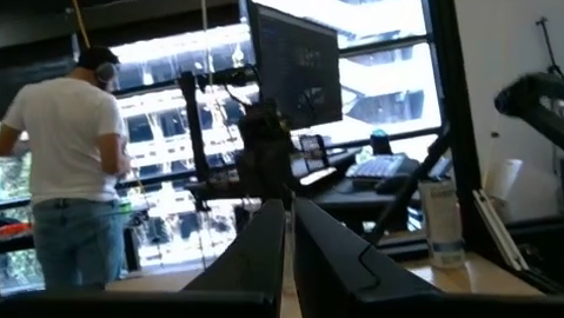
How far into the scene is point [385, 37], counting from the camera?
[1] 3.46 m [2] 6.78 m
[1]
What depth would a depth sensor at the camera report for point [292, 0]?
[1] 3.36 m [2] 7.23 m [3] 0.73 m [4] 1.56 m
[1]
need distance point [506, 71] to point [160, 78]
[1] 5.59 m [2] 2.79 m
[2]
